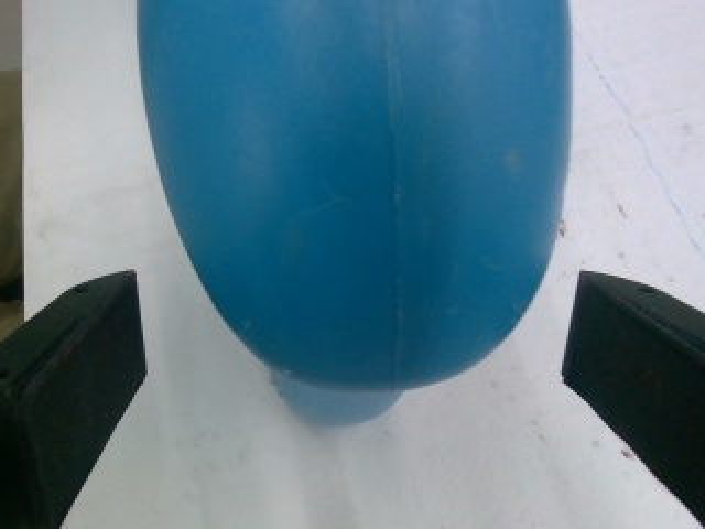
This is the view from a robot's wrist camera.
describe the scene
A smooth, rounded blue object with a vertical seam fills the upper middle of the view, with a narrower blue part below it. It's over a whitish surface with small marks and a thin blue line at the right. Dark gripper fingers come in from the left and right edges.
From where this photo was taken, how far away is pixel [481, 395]? Reply in plain English.
Pixel [481, 395] appears at a camera distance of 200 millimeters.
From where this photo was taken, how far away is the spot at pixel [360, 166]? Reply in plain English.
The spot at pixel [360, 166] appears at a camera distance of 44 millimeters.
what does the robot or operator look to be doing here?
Probably lining up the open gripper around the blue object to grasp it, or having just let go of it.
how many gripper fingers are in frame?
Two
